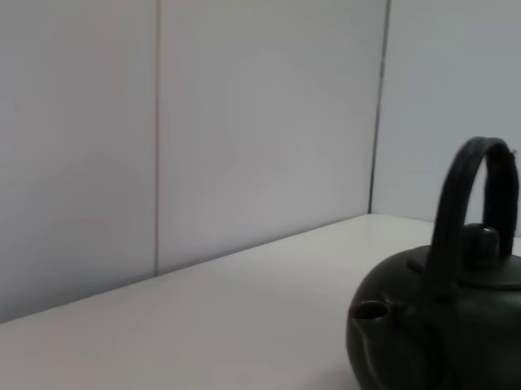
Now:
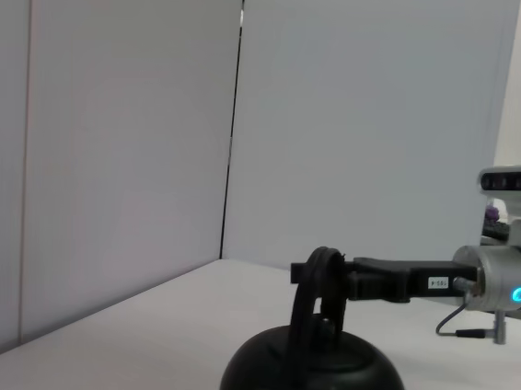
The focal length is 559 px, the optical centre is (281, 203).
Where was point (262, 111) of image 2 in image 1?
[413, 45]
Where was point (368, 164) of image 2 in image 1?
out of view
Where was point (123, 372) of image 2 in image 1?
[251, 307]
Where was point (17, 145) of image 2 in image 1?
[144, 68]
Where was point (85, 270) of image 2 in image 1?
[220, 210]
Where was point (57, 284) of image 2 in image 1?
[191, 221]
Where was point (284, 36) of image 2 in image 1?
out of view
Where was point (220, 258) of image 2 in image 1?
[369, 212]
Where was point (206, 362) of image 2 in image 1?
[342, 304]
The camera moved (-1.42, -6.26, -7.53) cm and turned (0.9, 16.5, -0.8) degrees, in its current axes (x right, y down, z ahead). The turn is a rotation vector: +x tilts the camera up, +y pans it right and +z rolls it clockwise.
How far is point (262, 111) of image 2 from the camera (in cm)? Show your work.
Same point in image 1: (413, 45)
Lens distortion: small
Without the rotation = (413, 45) rotated by (-0.9, -16.5, 0.8) degrees = (251, 59)
Disparity in y = 59 - 111 = -52 px
Pixels from centre = 59 - 203 = -144 px
Depth = (focal length * move down - pixels from centre * move ahead) / disparity = (559 * (-6.26) - (-144) * (-7.53)) / (-52) = (-3499.34 - 1084.32) / (-52) = -4583.66 / (-52) = 88.1 cm
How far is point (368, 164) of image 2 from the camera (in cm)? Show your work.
Same point in image 1: out of view, so can't triangulate
Estimated depth ≈ 85.1 cm
